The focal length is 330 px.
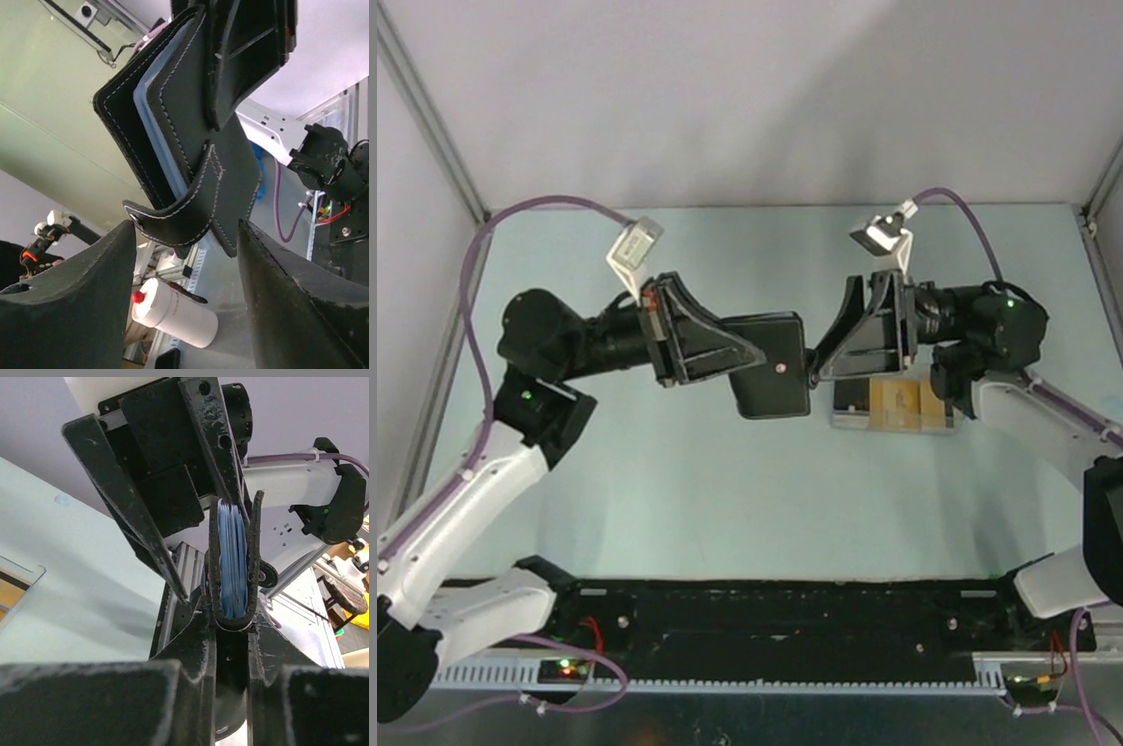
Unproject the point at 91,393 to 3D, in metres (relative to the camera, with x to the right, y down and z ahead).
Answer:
(-0.052, -0.097, 0.200)

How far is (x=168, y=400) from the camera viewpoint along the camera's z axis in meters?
0.20

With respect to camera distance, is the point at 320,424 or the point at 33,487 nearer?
the point at 320,424

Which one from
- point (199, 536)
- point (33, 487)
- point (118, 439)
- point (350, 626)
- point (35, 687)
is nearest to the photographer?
point (35, 687)

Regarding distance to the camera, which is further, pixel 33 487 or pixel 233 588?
pixel 33 487

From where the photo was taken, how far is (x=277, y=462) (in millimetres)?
380

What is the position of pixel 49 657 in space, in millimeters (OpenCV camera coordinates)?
(-190, 139, 510)

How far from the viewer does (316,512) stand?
0.44 m

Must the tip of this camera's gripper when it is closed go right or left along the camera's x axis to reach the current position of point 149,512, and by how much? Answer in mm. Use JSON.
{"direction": "left", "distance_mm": 43}

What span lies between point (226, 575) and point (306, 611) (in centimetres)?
100.7

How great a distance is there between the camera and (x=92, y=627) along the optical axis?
580mm

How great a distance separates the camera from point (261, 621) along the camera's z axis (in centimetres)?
10.8

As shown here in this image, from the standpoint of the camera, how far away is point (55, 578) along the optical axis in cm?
61.0

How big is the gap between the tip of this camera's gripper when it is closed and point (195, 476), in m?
0.12

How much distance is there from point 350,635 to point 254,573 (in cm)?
328.9

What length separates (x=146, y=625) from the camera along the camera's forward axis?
2.112 ft

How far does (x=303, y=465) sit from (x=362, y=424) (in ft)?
1.36

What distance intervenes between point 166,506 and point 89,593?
0.44 metres

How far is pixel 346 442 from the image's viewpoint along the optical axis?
688mm

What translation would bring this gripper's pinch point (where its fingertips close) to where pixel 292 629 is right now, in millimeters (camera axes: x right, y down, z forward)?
(287, 174, 766)

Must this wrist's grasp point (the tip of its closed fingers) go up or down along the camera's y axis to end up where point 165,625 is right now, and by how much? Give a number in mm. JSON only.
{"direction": "down", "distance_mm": 107}

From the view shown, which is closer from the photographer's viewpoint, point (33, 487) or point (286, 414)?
point (286, 414)

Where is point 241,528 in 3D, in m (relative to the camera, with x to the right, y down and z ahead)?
(0.022, -0.013, 0.125)

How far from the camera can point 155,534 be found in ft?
0.68

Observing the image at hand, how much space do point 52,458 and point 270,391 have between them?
49.8cm

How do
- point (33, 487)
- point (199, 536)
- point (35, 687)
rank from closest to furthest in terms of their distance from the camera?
point (35, 687) < point (33, 487) < point (199, 536)

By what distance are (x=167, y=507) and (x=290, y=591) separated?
91.4 centimetres
